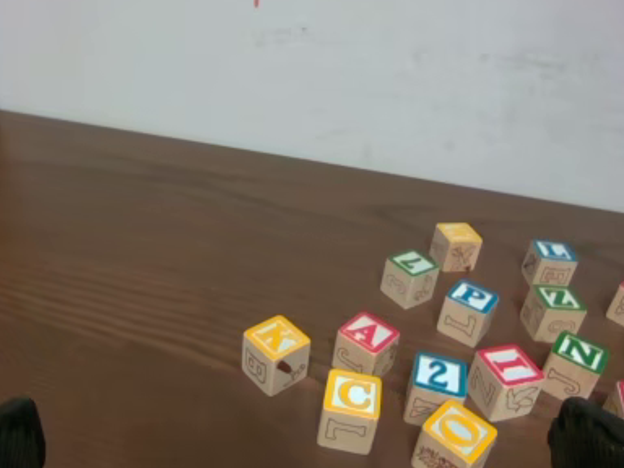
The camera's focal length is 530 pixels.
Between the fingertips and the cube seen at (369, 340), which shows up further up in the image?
the cube seen at (369, 340)
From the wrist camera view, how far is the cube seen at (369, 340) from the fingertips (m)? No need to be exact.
~0.23 m
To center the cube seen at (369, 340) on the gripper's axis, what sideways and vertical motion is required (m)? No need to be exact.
0.05 m right; 0.12 m down
